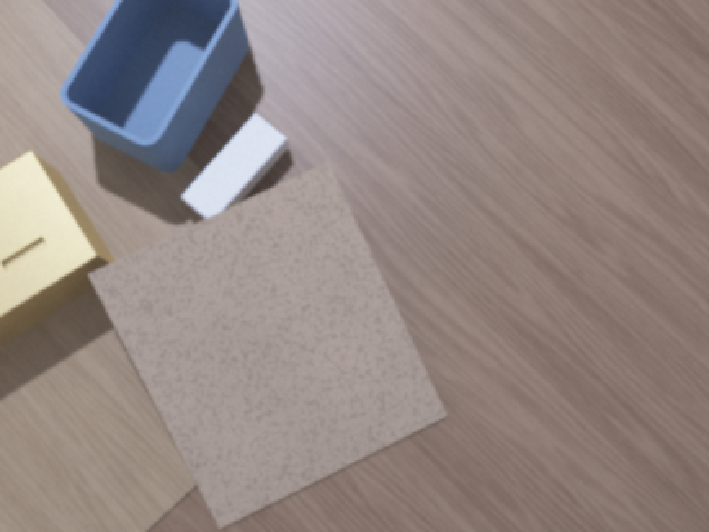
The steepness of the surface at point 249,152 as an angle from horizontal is 0 degrees.
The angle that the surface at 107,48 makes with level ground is 90 degrees.
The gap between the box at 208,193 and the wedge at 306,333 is 0.3 centimetres.
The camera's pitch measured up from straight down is 11 degrees.
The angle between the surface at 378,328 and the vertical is 76 degrees.
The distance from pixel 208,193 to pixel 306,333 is 9.3 centimetres.
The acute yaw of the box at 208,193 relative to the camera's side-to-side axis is 50 degrees.
